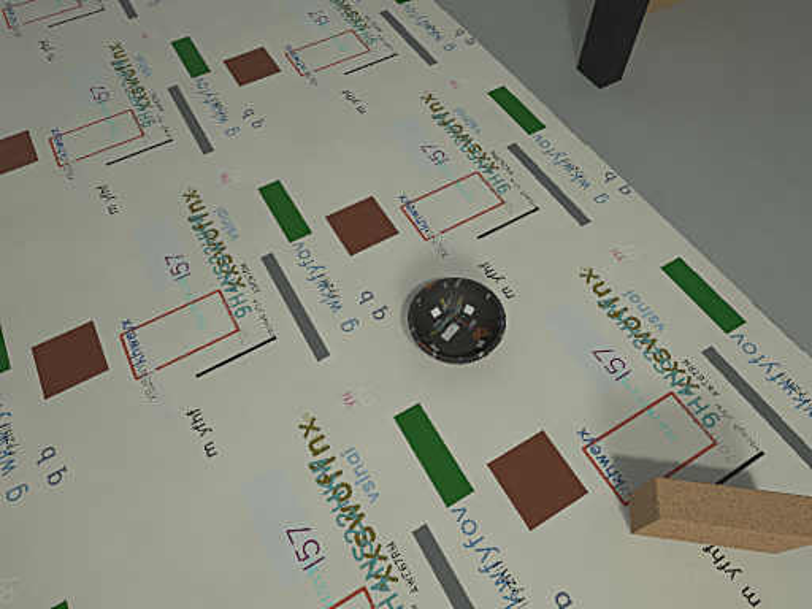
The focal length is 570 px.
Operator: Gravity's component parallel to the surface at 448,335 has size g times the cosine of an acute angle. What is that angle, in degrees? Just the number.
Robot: 90
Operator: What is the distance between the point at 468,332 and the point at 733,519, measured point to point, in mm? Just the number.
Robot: 232
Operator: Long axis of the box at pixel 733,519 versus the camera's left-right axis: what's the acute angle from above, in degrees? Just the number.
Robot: 8
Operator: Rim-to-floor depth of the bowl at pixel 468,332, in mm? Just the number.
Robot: 25
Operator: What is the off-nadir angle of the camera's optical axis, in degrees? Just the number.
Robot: 31
